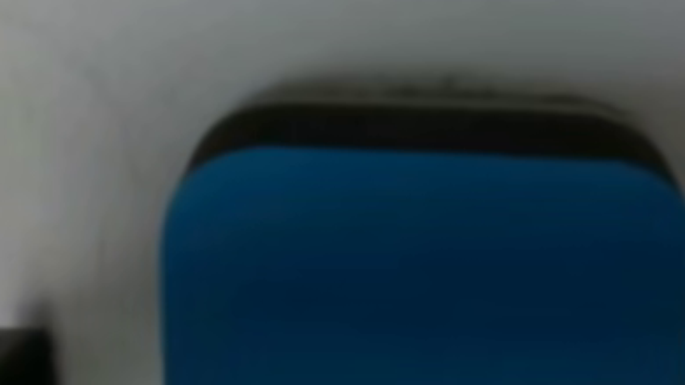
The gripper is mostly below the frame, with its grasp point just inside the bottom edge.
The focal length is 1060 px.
In the picture from the camera on the wrist, what's the up/down difference between the eraser block at column 434, row 331 and the gripper's direction line?
Up 0.7 inches.

